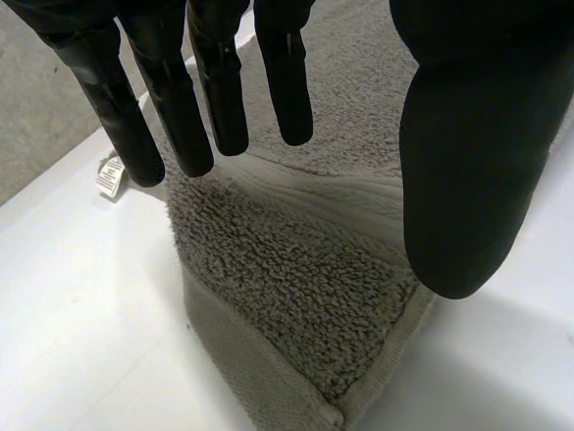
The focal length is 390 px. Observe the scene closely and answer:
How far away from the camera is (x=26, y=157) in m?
0.578

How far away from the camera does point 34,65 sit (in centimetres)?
55.4

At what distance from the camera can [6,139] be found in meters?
0.558

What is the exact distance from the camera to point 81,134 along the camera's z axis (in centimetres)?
61.0

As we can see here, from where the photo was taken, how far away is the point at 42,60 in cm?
55.8

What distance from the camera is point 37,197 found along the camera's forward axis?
470 mm

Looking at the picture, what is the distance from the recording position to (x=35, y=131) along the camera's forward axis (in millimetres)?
575
